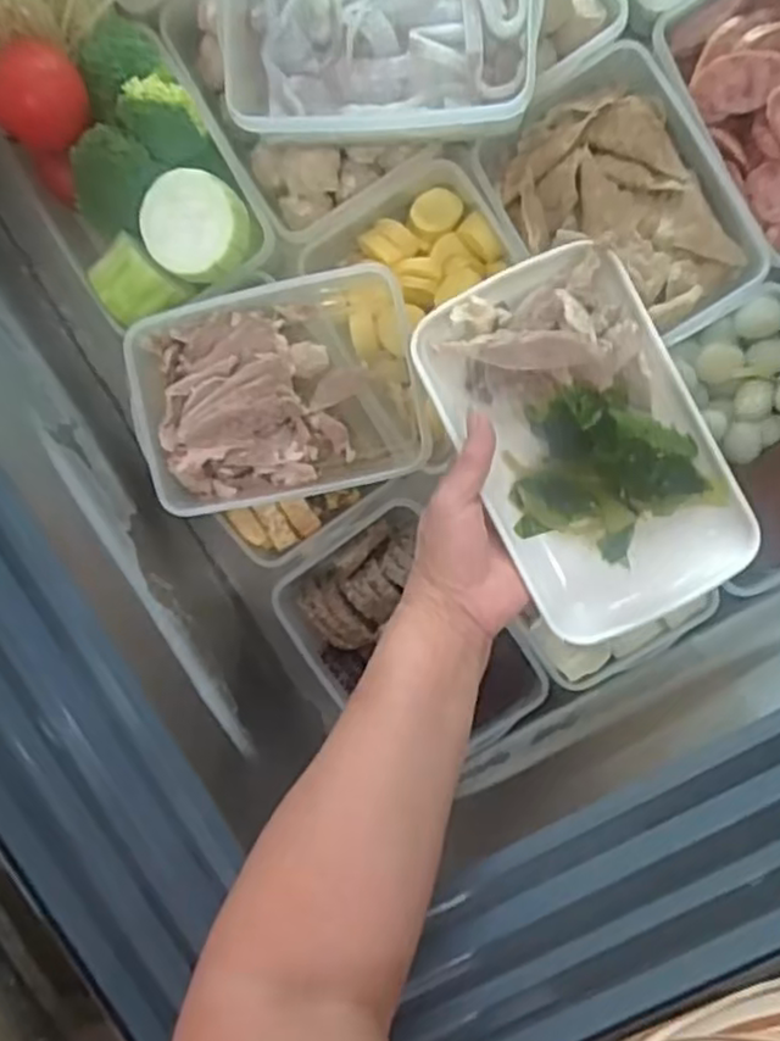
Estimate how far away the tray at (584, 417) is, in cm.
46.5
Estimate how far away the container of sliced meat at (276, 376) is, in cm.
54.9
